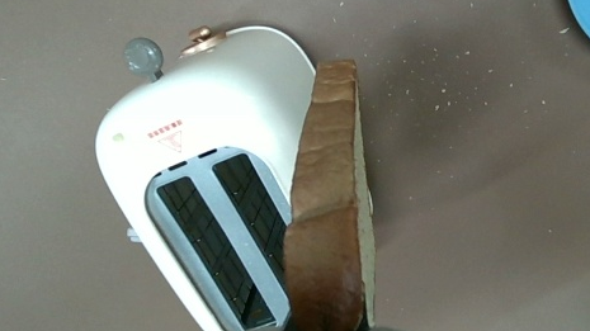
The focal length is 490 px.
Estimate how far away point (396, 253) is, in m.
0.520
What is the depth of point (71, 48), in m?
0.449
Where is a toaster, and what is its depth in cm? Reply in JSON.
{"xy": [196, 150], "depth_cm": 30.5}
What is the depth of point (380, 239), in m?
0.515
